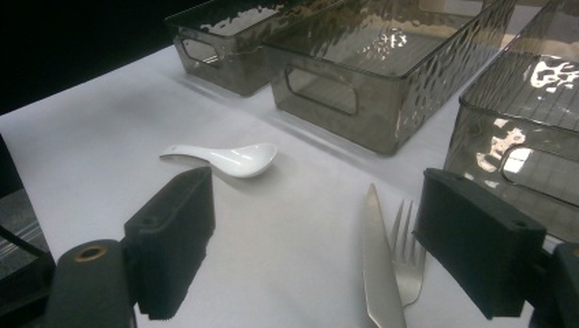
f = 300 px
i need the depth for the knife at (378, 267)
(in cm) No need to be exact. 18 cm.
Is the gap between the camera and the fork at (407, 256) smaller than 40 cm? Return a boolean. True
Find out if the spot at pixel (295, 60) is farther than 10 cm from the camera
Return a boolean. True
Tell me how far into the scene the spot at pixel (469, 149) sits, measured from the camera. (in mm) 191 mm.
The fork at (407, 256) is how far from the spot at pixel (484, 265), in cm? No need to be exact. 13 cm.
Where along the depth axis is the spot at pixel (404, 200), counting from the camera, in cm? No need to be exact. 22 cm.
